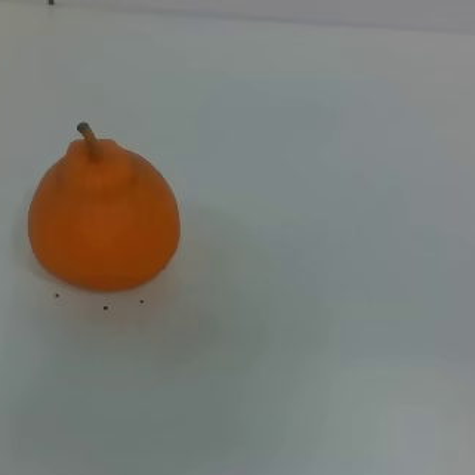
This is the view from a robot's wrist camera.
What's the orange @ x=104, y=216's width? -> 0.081 m
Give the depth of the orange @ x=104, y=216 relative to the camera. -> 0.458 m
